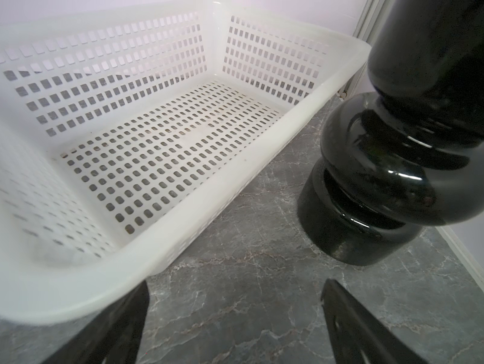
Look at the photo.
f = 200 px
How far must I push the gripper forward so the fingertips line up with the black pot at (396, 188)?
38 millimetres

How far does the black pot at (396, 188) sit to either side of the jaws?
Right 91 millimetres

The white basket at (19, 283) is on the left or the right of the end effector?
Left

Give me the range from the camera to the white basket at (19, 283).
65 millimetres

According to the camera on the gripper, do we move up or down to point at the white basket at (19, 283)?
Up

